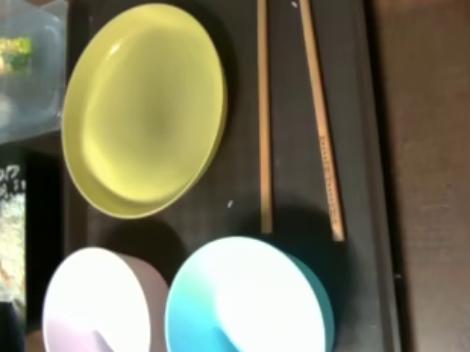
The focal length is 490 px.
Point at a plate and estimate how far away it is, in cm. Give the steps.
Pixel: (144, 110)
Endpoints: (144, 5), (144, 216)
Span in pixels = 216 - 5 = 211 px
Real span: about 18.2 cm
Depth = focal length * real span / span in pixels = 490 * 18.2 / 211 = 42.3 cm
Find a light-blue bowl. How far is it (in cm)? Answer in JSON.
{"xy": [249, 308], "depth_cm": 35.9}
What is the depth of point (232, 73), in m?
0.394
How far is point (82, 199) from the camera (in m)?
0.468
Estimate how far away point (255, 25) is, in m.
0.387
